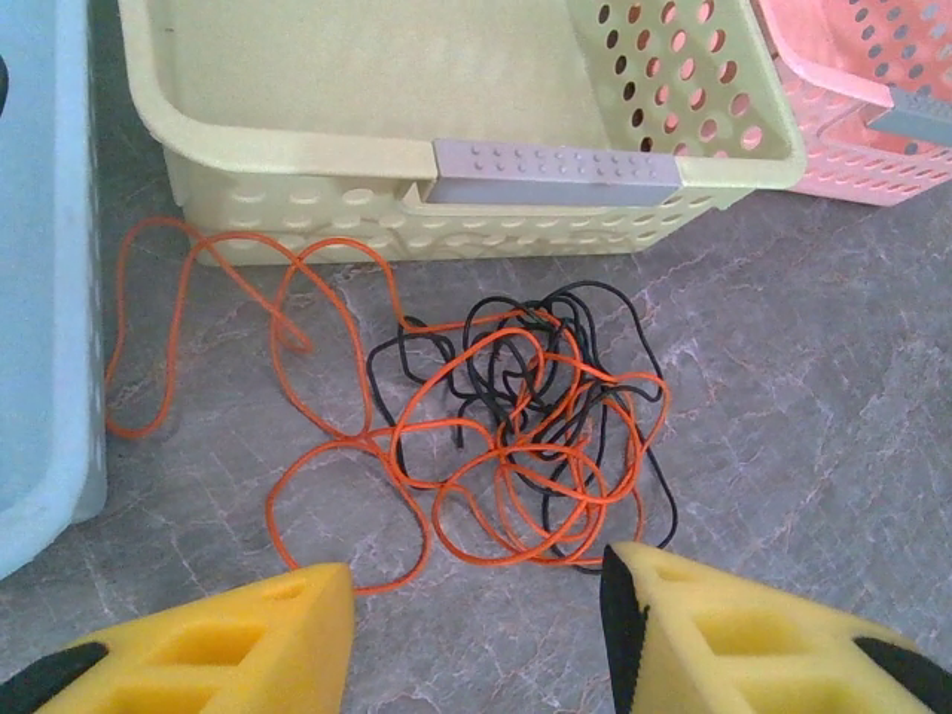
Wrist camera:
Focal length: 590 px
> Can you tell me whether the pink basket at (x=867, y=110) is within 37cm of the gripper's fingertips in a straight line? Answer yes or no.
Yes.
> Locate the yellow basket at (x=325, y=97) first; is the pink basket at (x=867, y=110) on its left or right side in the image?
Right.
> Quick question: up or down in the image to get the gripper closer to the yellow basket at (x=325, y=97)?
Up.
